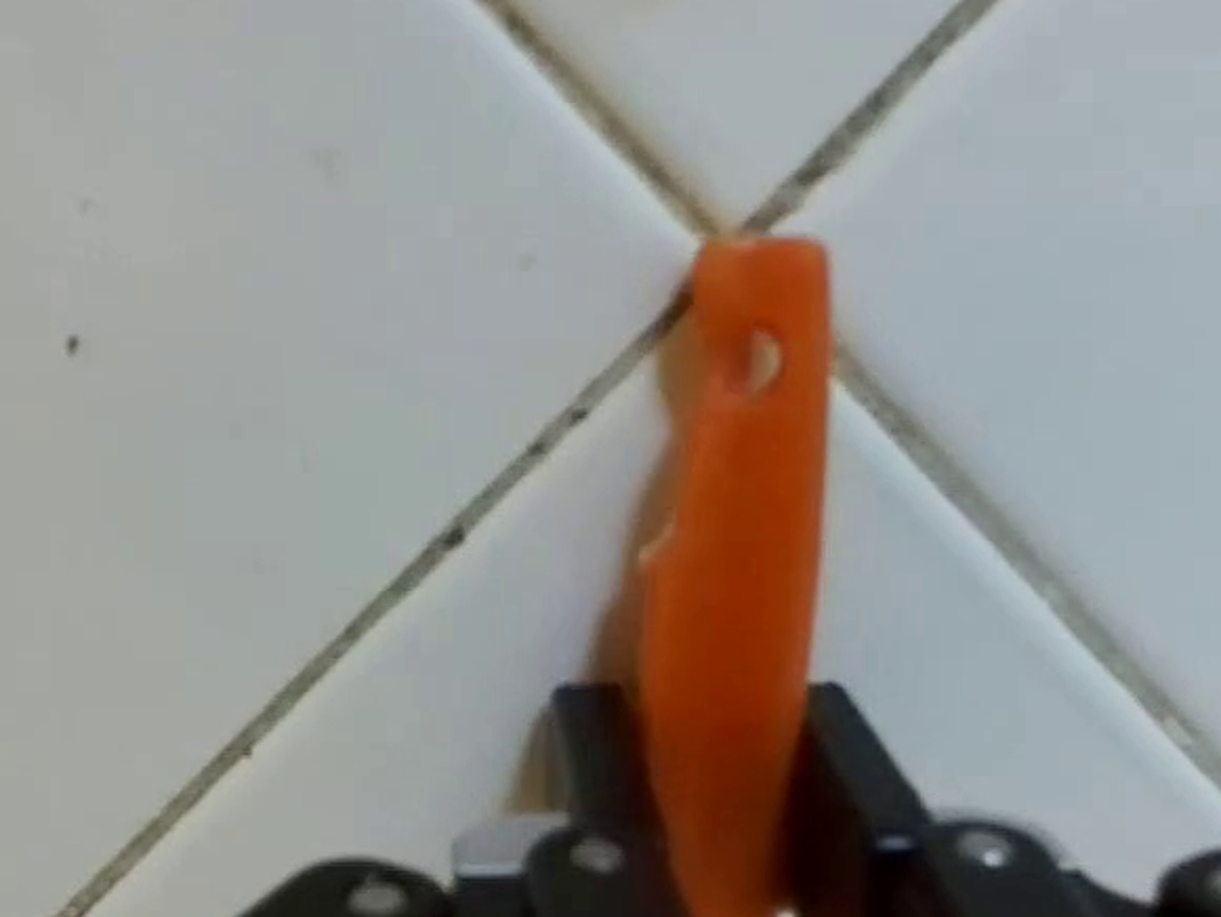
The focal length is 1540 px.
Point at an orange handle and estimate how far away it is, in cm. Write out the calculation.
Pixel: (732, 566)
Edge pixels: (642, 602), (812, 619)
Size in the image = sqrt((812 - 642)**2 + (619 - 602)**2) = 171 px
Real size ~ 1.7 cm
Distance from the camera = focal length * real size / size in the image = 1540 * 1.7 / 171 = 15.3 cm
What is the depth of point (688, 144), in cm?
14.7
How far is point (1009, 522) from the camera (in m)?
0.167
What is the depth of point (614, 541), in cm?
16.3
